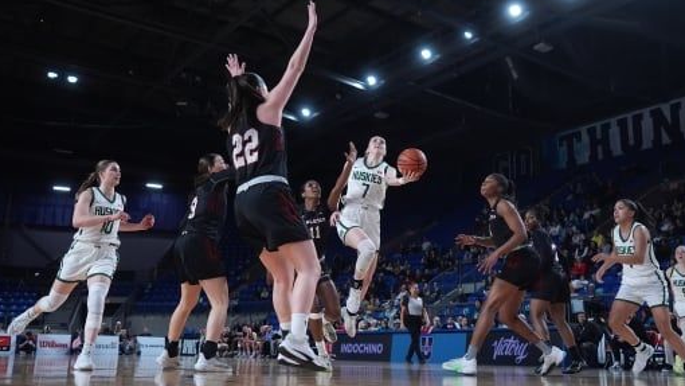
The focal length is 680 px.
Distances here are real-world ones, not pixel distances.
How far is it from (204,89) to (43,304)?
16.0 meters

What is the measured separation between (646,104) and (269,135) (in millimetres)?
20395

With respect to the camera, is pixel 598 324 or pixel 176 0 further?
pixel 176 0

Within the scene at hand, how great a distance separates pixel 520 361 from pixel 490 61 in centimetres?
935

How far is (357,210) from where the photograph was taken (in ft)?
24.2

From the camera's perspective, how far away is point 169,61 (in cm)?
1978

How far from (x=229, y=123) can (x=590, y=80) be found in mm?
17018

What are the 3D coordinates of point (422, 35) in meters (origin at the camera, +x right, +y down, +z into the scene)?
(2.18, -4.28, 18.58)

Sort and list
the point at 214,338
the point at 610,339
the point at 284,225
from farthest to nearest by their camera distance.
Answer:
the point at 610,339, the point at 214,338, the point at 284,225

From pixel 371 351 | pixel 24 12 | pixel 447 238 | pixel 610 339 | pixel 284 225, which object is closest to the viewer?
pixel 284 225

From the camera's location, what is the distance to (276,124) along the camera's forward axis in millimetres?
4539

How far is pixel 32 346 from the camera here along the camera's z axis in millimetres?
18994

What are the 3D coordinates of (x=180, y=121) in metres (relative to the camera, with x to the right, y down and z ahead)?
(-5.99, -2.63, 25.23)

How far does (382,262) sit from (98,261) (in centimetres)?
1962

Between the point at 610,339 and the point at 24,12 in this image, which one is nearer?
the point at 610,339

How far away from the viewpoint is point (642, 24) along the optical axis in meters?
17.0

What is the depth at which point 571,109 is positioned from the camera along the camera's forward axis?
890 inches

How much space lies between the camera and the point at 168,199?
111 ft

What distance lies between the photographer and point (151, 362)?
9.58 metres

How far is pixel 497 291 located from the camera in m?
6.53

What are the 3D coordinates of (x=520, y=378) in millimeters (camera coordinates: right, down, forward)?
(1589, 1655, 6090)

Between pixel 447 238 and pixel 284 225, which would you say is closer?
pixel 284 225

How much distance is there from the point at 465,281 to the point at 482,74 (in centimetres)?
658
